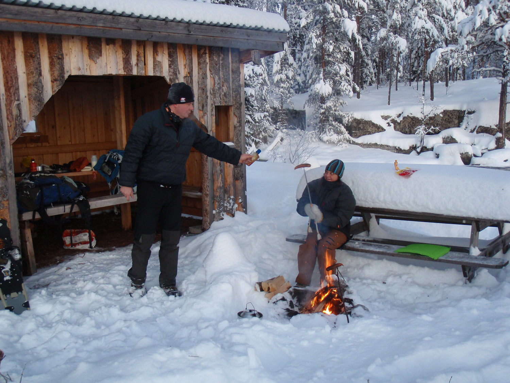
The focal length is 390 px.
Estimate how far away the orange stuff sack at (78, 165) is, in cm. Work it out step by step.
Endpoints: (70, 170), (87, 158)
True span ≈ 36.9 cm
Apparent span = √((87 - 70)² + (170 - 158)²) = 21 px
Depth = focal length × true span / apparent span = 390 × 36.9 / 21 = 685.3 cm
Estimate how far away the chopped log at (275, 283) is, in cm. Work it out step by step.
Endpoints: (262, 288), (285, 280)
True span ≈ 26.3 cm
Apparent span = √((285 - 262)² + (288 - 280)²) = 24 px
Depth = focal length × true span / apparent span = 390 × 26.3 / 24 = 427.4 cm
